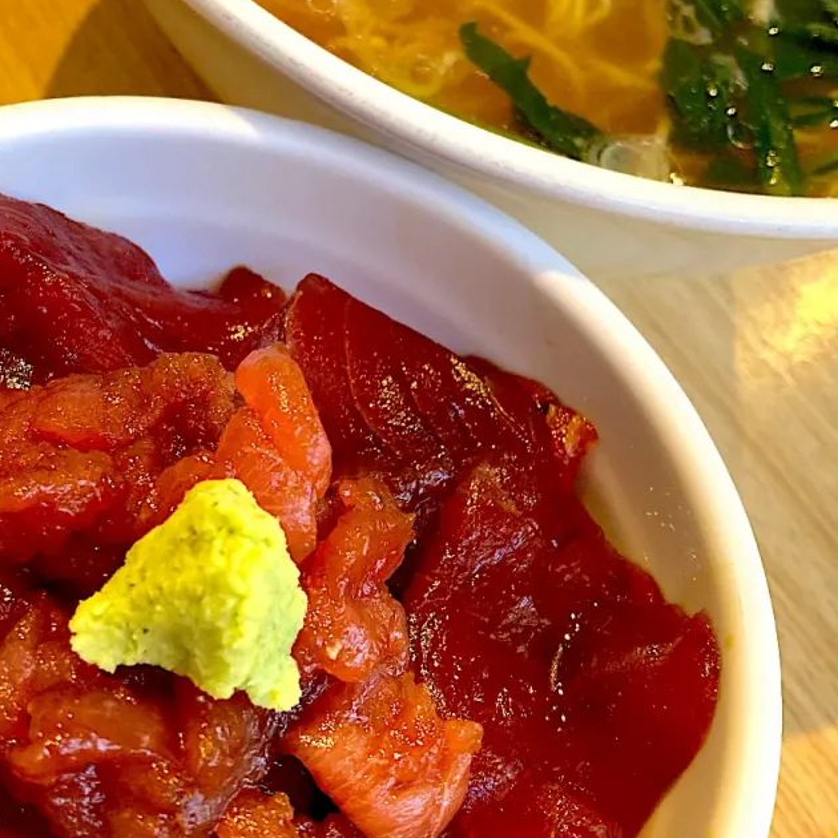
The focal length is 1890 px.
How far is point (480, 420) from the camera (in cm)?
28.3
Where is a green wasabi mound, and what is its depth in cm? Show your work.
Pixel: (205, 600)
Edge pixels: (76, 613), (302, 592)
Size in the image = √((302 − 76)² + (613 − 592)²) = 227 px
Actual size ≈ 2.7 cm
Distance from the camera = focal length × actual size / size in the image = 1890 × 2.7 / 227 = 22.5 cm
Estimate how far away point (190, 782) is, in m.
0.228
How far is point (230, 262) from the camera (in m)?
0.307
